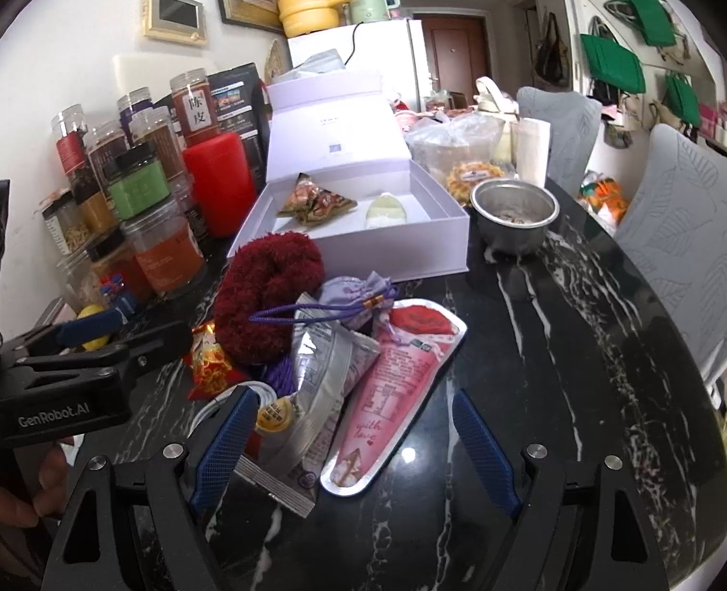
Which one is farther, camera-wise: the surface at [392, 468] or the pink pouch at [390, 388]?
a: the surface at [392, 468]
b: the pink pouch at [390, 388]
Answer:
b: the pink pouch at [390, 388]
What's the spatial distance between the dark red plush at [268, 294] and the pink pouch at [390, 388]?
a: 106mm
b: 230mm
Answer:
a: 106mm
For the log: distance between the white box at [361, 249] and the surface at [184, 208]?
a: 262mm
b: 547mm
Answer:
a: 262mm
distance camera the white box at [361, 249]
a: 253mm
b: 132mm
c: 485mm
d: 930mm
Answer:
a: 253mm
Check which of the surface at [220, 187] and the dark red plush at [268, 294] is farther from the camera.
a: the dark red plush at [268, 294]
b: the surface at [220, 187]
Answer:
b: the surface at [220, 187]
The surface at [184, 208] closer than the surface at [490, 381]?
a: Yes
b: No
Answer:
b: No
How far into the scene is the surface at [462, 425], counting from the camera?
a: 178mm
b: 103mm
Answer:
b: 103mm
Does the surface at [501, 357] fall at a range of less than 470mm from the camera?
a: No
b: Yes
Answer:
b: Yes
